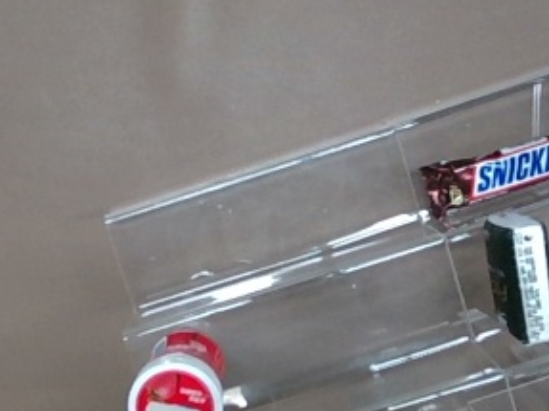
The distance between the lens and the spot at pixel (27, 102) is 57.8 cm.
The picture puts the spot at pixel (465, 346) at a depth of 58.3 cm.
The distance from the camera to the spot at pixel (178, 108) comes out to 57.9 cm.
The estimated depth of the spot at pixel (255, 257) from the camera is 58.3 cm.
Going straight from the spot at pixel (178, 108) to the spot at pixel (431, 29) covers 19.9 cm.
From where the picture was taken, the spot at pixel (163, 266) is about 58.6 cm away.
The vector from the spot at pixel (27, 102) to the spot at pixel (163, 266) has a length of 16.3 cm.
